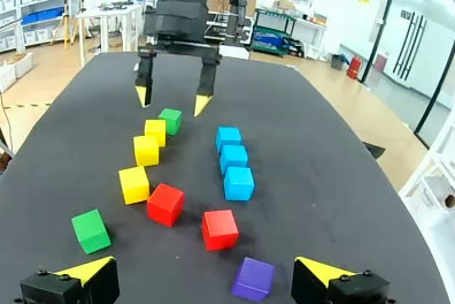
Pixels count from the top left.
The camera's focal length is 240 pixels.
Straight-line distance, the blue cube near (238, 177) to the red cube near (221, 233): 83 mm.
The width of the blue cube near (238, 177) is 34 mm.
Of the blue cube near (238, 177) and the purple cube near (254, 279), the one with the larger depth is the blue cube.
